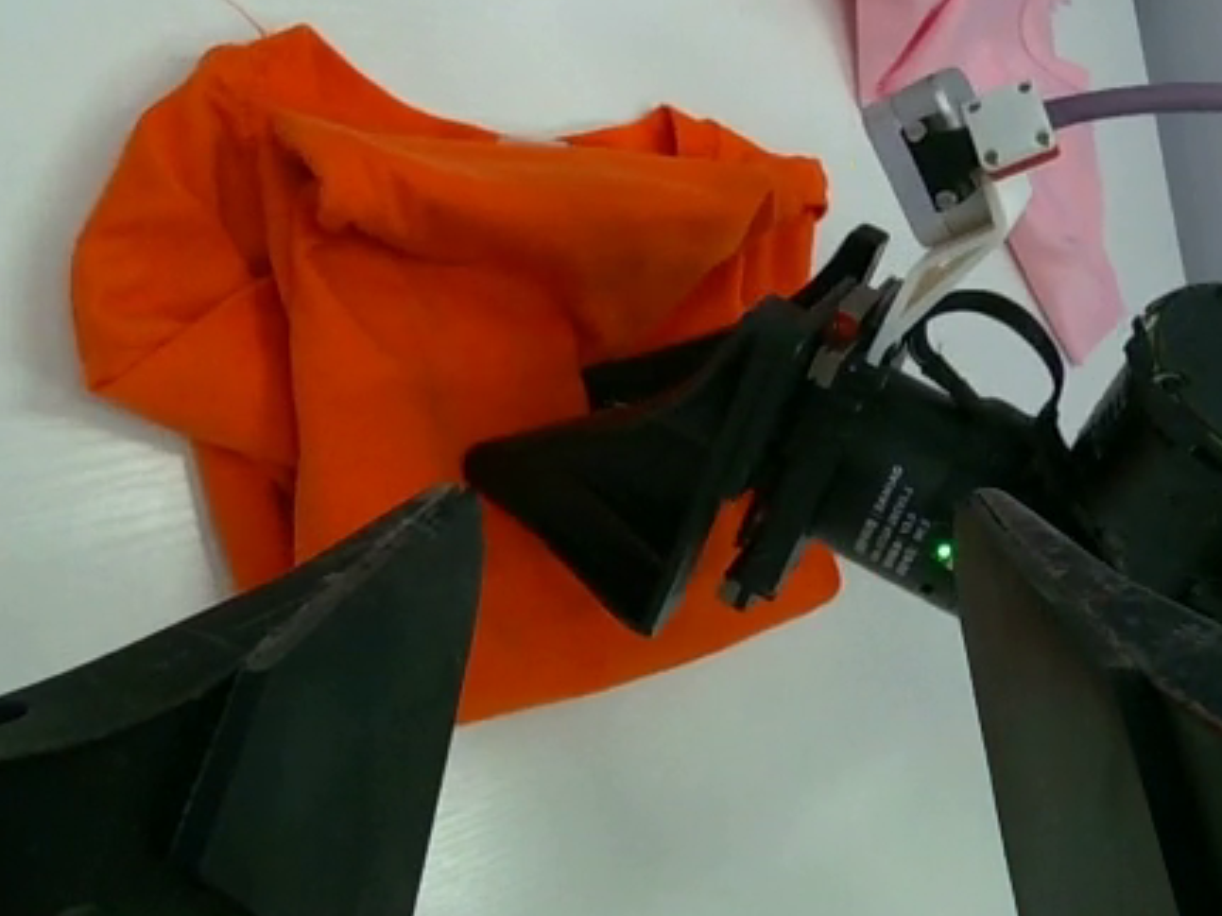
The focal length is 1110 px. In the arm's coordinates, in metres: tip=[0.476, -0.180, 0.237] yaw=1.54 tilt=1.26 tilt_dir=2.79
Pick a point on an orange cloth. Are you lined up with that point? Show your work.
Orange cloth: at (341, 285)
Where the gripper would land if it went straight down: (174, 570)
Offset right in the picture ≈ 0.026 m
Offset up in the picture ≈ 0.079 m
Picture right, in the arm's axes = (cos(yaw), sin(yaw)) = (cos(1.54), sin(1.54)) = (0.031, 1.000)
Picture up, in the arm's axes = (-sin(yaw), cos(yaw)) = (-1.000, 0.031)
Move = offset right · picture right + offset up · picture up = 0.026 · (0.031, 1.000) + 0.079 · (-1.000, 0.031) = (-0.078, 0.028) m
Target = tip + move = (0.476, -0.180) + (-0.078, 0.028) = (0.398, -0.152) m
Distance to move = √((-0.078)² + 0.028²) = 0.083 m
Lined up (within 0.02 m)? 0.083 ≥ 0.02, so no
